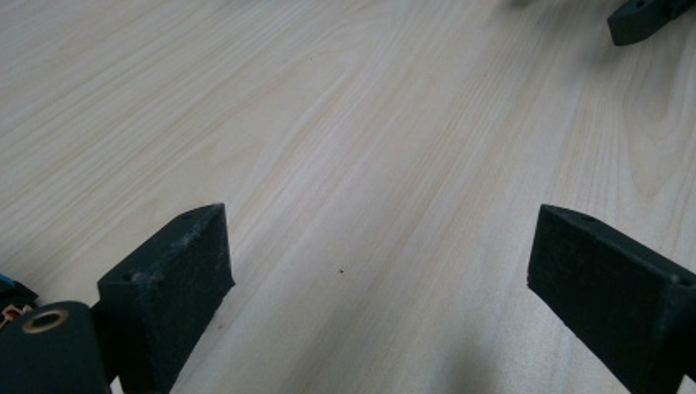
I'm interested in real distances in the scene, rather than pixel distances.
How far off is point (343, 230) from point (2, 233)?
0.508 ft

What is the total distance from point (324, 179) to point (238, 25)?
155 mm

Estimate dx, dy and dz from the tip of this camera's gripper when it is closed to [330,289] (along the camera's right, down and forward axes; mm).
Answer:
(-16, 28, 22)

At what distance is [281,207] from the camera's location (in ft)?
0.520

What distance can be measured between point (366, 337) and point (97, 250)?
0.395 feet

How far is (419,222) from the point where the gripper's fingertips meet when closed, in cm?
4.2

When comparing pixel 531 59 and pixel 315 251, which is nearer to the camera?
pixel 315 251

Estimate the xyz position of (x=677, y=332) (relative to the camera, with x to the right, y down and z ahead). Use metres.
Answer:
(0.056, 0.023, 0.061)

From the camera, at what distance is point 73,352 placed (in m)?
0.051

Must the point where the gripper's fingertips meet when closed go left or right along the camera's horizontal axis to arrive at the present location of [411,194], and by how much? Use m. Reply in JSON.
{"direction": "right", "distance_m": 0.018}

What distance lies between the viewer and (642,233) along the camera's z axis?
0.140 meters

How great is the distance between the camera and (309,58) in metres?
0.221

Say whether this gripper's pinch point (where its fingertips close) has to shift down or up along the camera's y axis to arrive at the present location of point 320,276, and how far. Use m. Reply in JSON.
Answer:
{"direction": "down", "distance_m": 0.023}

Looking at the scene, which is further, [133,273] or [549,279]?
[549,279]

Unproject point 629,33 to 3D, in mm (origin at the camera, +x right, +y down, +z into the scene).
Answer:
(133, -78, 168)

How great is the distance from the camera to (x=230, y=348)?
126 millimetres

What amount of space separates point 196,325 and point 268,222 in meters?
0.080

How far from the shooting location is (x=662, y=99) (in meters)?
0.183

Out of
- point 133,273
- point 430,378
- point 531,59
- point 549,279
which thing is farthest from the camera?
point 531,59

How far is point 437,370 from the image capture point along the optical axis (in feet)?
0.384

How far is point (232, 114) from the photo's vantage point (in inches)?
7.72

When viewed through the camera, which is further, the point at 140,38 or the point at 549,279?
the point at 140,38

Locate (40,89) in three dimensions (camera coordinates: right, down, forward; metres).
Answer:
(-0.193, -0.067, 0.221)

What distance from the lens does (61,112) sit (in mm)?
207

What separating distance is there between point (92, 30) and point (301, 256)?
0.819 feet

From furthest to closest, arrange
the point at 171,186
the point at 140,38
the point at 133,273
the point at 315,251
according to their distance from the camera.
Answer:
the point at 140,38
the point at 171,186
the point at 315,251
the point at 133,273

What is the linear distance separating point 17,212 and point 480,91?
9.41 inches
